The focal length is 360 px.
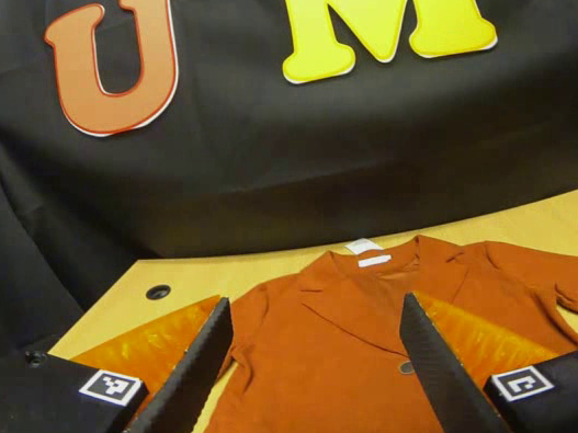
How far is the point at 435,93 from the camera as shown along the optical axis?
487 millimetres

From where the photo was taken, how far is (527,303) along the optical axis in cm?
38.0

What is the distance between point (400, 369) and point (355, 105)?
43.3cm

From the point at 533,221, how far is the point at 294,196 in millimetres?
459

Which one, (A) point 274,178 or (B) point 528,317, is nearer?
(B) point 528,317

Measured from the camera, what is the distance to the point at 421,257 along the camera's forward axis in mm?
572

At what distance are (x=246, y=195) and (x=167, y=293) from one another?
0.285m

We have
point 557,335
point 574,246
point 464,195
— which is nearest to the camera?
point 557,335

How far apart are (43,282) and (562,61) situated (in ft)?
4.090

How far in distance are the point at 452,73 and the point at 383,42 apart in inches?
4.98

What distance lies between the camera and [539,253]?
0.450 metres

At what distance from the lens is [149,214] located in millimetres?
694

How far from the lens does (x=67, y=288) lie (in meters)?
0.777

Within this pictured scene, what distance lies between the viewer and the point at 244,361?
44.2 cm

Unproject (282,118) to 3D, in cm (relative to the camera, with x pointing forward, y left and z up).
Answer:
(53.7, 1.2, 17.5)

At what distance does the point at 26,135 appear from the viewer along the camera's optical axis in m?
0.599

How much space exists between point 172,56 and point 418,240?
1.852ft

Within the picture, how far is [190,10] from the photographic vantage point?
0.475m

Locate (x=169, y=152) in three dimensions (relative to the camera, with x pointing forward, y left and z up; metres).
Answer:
(0.593, 0.216, 0.122)

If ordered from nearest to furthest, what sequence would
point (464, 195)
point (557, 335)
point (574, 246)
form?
1. point (557, 335)
2. point (574, 246)
3. point (464, 195)

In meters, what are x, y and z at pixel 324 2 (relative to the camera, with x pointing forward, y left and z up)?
(0.444, -0.048, 0.371)

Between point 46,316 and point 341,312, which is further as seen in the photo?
point 46,316

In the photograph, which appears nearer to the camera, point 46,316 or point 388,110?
point 388,110
